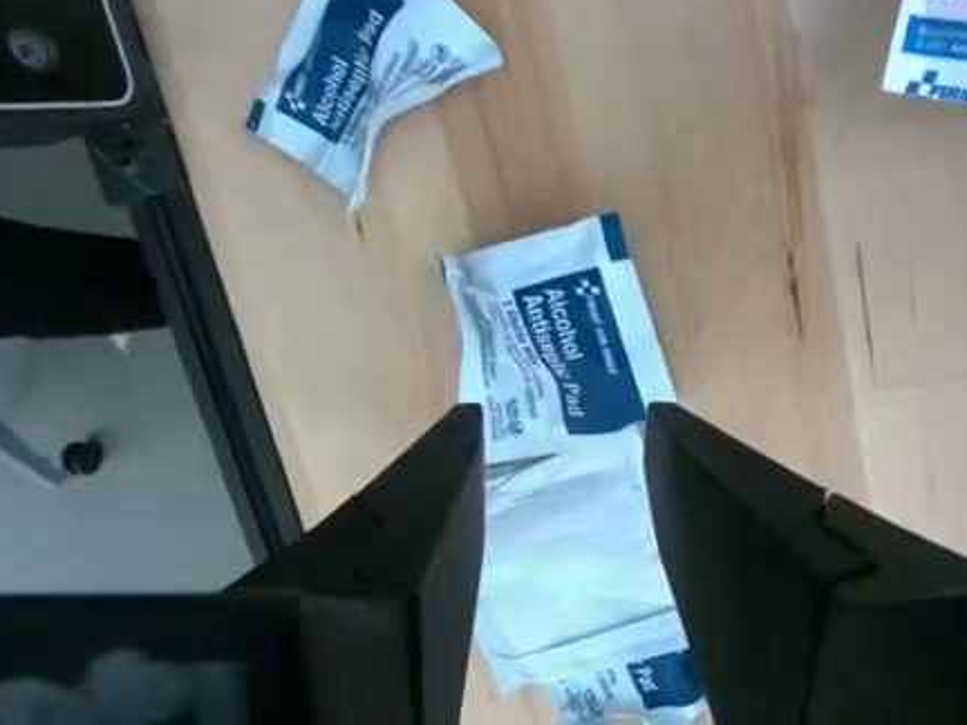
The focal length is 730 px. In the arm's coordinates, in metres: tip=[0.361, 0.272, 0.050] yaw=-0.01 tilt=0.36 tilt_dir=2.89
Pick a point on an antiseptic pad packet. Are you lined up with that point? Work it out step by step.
Antiseptic pad packet: pixel (549, 345)
Going straight down, the gripper lands at: (640, 351)
Offset right in the picture: about -0.019 m
Offset up in the picture: about -0.001 m
Picture right, in the arm's axes = (cos(yaw), sin(yaw)) = (cos(-0.01), sin(-0.01)) = (1.000, -0.010)
Picture up, in the arm's axes = (-sin(yaw), cos(yaw)) = (0.010, 1.000)
Move = offset right * picture right + offset up * picture up = -0.019 * (1.000, -0.010) + (-0.001) * (0.010, 1.000) = (-0.019, -0.001) m
Goal = tip + move = (0.361, 0.272) + (-0.019, -0.001) = (0.342, 0.271) m
Length of the move = sqrt((-0.019)^2 + (-0.001)^2) = 0.019 m
Lined up (within 0.02 m)? 0.019 < 0.02, so yes
